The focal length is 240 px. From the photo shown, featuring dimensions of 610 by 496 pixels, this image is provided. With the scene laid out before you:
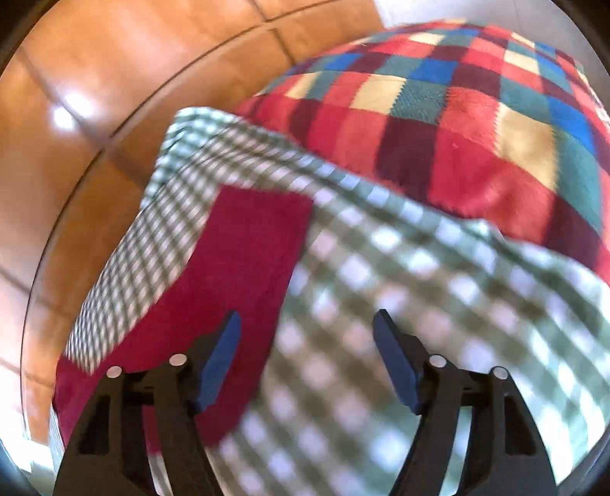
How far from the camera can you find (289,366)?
0.440 feet

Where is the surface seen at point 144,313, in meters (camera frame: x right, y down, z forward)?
(-0.173, 0.069, 0.207)

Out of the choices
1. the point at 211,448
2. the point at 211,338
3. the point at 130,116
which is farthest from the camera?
the point at 130,116

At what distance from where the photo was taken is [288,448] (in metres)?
0.103

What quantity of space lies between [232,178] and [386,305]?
0.214m

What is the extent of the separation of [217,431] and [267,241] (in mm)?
151

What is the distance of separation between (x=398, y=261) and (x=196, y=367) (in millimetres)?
128

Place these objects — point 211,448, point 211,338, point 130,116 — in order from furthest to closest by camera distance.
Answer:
point 130,116 > point 211,448 > point 211,338

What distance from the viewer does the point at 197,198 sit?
0.267 m

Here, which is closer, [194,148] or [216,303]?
[216,303]

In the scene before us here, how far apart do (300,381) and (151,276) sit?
21.2 centimetres

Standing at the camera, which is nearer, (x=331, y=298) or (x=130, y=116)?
(x=331, y=298)

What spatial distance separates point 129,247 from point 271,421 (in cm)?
33.4

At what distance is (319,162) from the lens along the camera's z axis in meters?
0.218

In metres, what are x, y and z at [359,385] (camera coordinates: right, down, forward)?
(0.030, 0.075, 0.112)

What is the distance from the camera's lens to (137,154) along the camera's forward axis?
319 millimetres

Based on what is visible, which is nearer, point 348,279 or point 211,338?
point 211,338

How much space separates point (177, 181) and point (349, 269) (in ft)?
1.002

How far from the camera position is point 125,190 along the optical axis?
0.335 metres

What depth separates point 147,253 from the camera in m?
0.262

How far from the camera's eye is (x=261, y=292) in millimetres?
168

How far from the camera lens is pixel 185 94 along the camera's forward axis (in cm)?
31.4

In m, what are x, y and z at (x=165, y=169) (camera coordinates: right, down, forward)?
(-0.244, -0.141, 0.350)
